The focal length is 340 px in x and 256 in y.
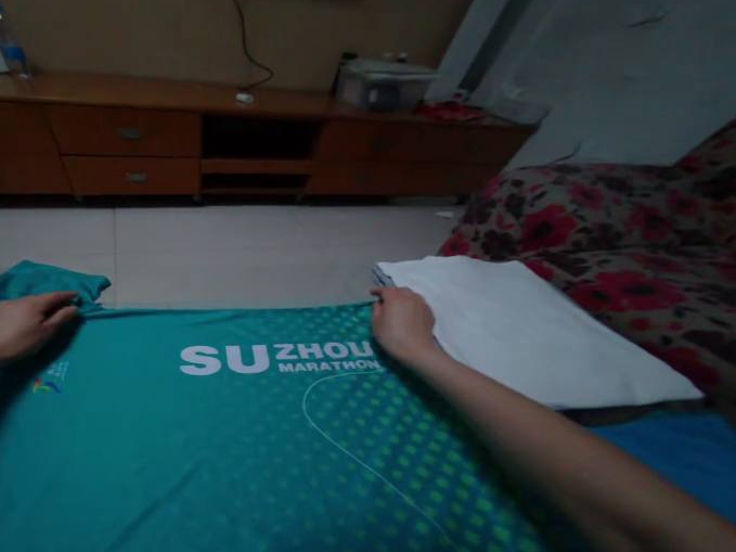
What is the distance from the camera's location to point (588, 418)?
84.0 centimetres

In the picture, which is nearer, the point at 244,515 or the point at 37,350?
the point at 244,515

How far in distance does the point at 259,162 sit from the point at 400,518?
1.57 metres

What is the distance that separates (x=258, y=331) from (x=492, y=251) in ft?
2.75

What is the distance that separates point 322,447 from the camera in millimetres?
301

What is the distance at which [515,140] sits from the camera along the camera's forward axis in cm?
203.2

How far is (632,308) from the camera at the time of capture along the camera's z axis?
86.4 centimetres

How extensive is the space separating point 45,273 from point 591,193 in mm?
1158

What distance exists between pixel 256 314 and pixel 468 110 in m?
1.93

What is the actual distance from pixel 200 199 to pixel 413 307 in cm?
143.8

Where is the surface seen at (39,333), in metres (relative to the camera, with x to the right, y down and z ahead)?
(-0.320, 0.068, 0.250)

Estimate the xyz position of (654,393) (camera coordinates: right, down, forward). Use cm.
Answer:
(32.5, 19.4, 50.9)

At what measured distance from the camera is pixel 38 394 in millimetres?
229

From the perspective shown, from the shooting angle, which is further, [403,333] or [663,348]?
[663,348]

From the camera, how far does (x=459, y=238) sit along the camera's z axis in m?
1.22

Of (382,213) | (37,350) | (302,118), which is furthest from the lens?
(382,213)

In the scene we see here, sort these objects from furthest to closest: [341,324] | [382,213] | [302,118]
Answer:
[382,213] > [302,118] > [341,324]

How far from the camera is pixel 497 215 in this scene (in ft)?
3.54

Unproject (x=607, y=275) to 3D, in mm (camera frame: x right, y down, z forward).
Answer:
(464, 17, 917)

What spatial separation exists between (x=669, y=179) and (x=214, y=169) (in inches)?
53.53

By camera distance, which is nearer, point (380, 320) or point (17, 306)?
point (17, 306)

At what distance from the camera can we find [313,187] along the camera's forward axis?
5.444ft

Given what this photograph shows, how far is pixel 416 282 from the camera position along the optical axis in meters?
0.59
